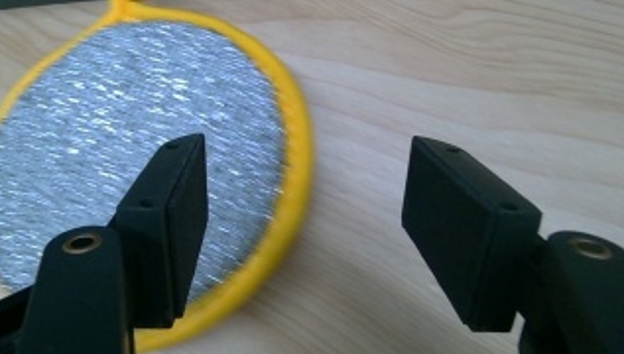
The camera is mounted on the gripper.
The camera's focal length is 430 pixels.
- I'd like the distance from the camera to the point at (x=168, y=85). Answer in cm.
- about 14.2 centimetres
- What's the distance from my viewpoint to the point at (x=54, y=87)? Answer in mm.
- about 143 millimetres
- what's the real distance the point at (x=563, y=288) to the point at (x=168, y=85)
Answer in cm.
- about 12.4 centimetres
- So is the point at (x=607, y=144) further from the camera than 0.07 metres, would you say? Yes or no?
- yes
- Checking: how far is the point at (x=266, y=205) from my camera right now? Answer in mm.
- about 130 millimetres
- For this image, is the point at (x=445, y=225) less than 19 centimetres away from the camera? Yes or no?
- yes
